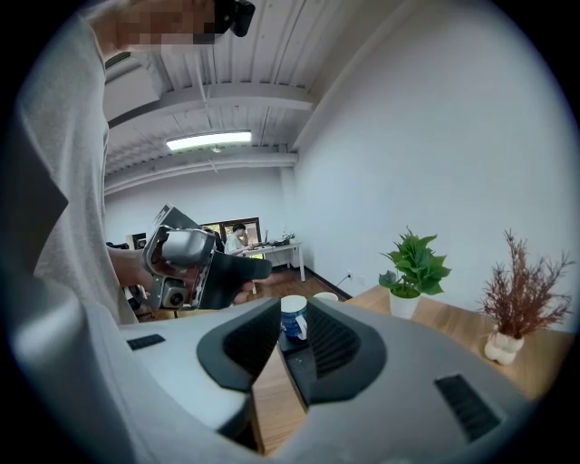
farthest of the surface at (190,243) and the cup at pixel (293,317):
The cup at pixel (293,317)
